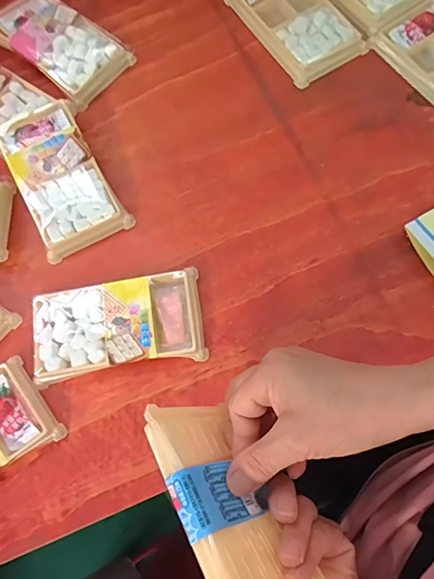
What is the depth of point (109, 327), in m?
0.331
